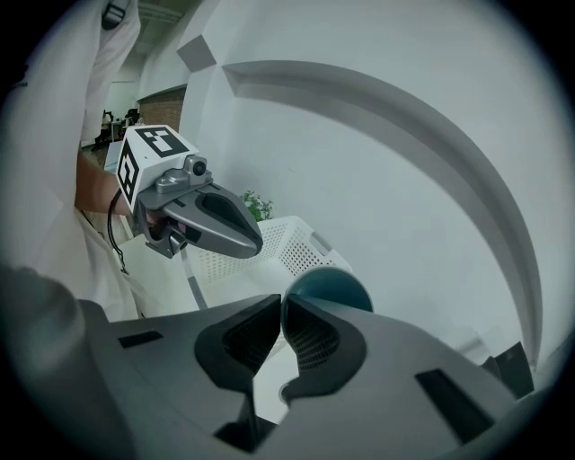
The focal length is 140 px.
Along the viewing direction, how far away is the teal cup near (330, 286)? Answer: 126mm
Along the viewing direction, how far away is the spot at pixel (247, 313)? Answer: 71mm
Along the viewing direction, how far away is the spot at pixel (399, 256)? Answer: 511mm
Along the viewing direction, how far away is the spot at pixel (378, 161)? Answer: 437mm
